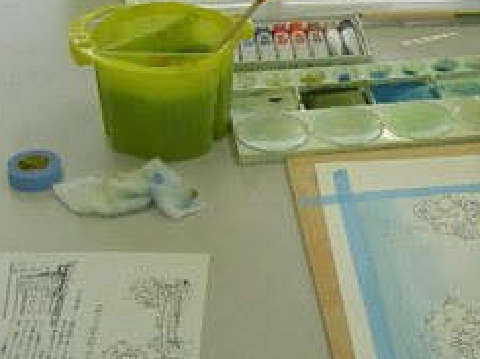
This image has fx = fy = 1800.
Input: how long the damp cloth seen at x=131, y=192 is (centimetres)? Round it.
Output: About 13 cm.
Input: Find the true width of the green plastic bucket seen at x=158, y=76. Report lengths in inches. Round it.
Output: About 6 in.
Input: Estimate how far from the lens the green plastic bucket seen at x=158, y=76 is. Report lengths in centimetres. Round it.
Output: About 162 cm.
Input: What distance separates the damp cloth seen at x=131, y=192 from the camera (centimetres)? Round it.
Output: About 160 cm.
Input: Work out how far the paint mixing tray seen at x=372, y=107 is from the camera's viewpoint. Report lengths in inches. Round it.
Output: About 69 in.
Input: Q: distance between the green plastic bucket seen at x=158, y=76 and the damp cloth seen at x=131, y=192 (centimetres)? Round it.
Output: About 11 cm.
